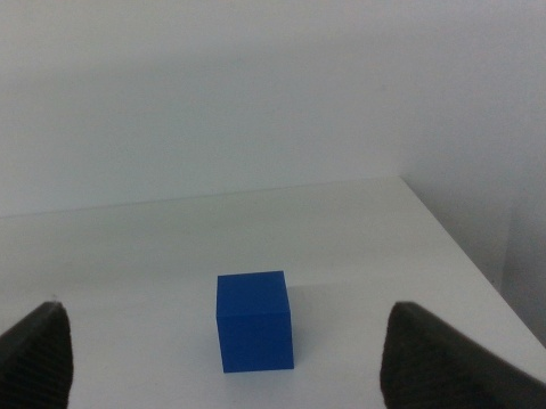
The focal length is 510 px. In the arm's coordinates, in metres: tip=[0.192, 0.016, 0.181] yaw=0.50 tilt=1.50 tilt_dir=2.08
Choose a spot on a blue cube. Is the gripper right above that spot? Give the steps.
Blue cube: pixel (253, 308)
Where the gripper would land: below the picture
Offset right in the picture ≈ 0.017 m
Offset up in the picture ≈ 0.189 m
Picture right, in the arm's axes = (cos(yaw), sin(yaw)) = (cos(0.50), sin(0.50)) = (0.878, 0.479)
Picture up, in the arm's axes = (-sin(yaw), cos(yaw)) = (-0.479, 0.878)
Move = offset right * picture right + offset up * picture up = 0.017 * (0.878, 0.479) + 0.189 * (-0.479, 0.878) = (-0.076, 0.174) m
Goal = tip + move = (0.192, 0.016) + (-0.076, 0.174) = (0.116, 0.190) m
Length of the move = sqrt((-0.076)^2 + 0.174^2) = 0.190 m
Lined up (within 0.02 m)? 0.190 >= 0.02, so no
